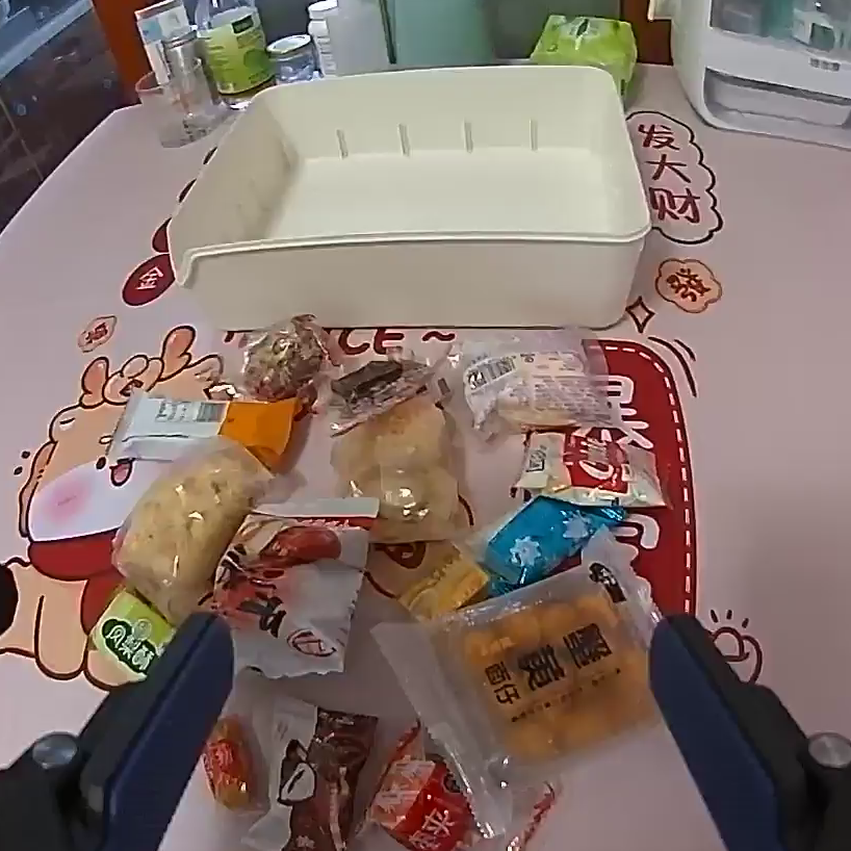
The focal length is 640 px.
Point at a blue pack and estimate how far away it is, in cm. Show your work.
Position in the image: (543, 544)
Opposite edges: (488, 574), (593, 503)
Span in the image = √((593 − 488)² + (574 − 503)²) = 127 px
Actual span ≈ 6.5 cm
Distance = focal length × actual span / span in the image = 640 × 6.5 / 127 = 32.8 cm
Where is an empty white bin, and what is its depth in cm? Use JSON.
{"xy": [429, 253], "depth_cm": 36.3}
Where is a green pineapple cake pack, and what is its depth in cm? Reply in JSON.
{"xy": [132, 633], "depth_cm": 31.1}
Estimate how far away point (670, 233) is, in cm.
46.2
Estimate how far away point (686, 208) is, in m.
0.48
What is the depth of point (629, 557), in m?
0.33
